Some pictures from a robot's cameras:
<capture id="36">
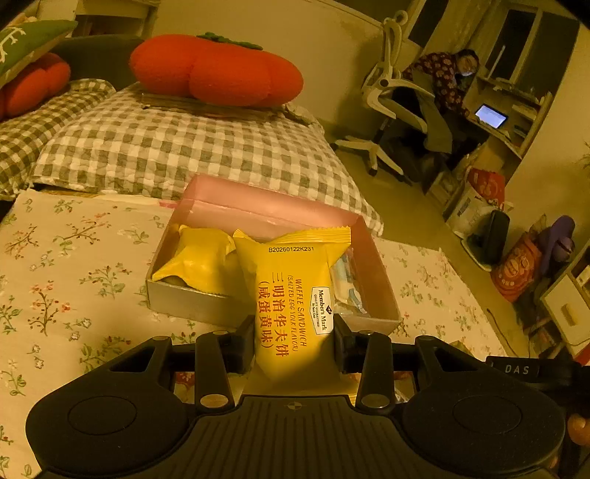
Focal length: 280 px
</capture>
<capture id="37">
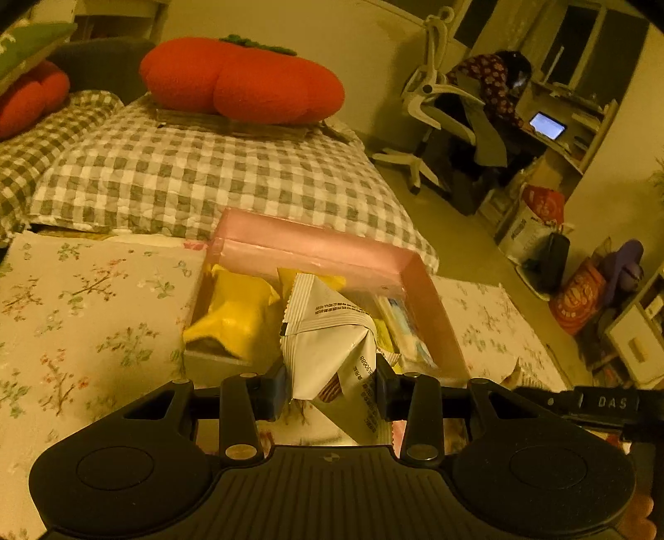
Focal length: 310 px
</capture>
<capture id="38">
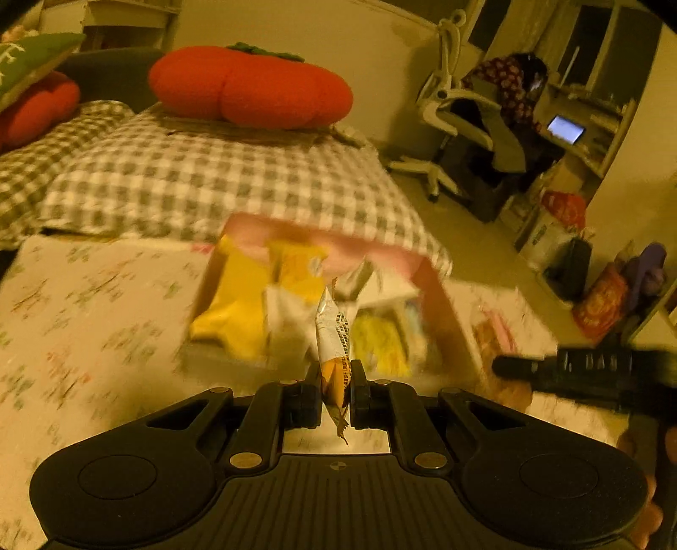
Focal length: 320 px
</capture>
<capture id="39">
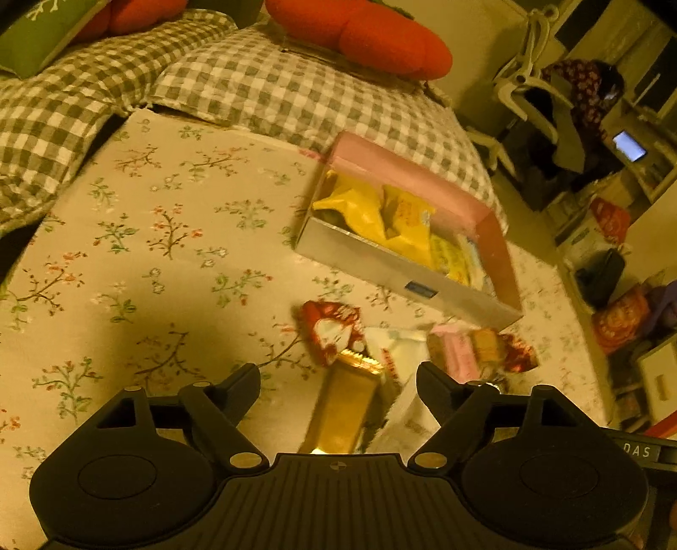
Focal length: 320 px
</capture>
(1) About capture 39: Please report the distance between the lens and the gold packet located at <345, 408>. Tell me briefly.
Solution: Around 8.5in.
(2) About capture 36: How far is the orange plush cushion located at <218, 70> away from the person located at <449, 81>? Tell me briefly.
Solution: Roughly 68.4in in a straight line.
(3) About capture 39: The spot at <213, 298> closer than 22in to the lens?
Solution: Yes.
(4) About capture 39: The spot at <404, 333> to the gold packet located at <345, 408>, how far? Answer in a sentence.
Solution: I get 3.6in.
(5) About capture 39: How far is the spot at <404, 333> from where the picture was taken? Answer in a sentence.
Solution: The spot at <404, 333> sits about 10.7in away.
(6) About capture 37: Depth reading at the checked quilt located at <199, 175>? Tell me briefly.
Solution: 12.6in from the camera.
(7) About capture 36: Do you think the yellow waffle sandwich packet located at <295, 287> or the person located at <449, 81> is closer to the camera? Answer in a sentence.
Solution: The yellow waffle sandwich packet is closer.
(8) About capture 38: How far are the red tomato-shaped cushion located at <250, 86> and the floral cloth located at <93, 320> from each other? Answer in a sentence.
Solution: They're about 13.5in apart.
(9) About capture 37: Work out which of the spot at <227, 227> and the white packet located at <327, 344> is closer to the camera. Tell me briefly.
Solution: The white packet located at <327, 344>, I think.
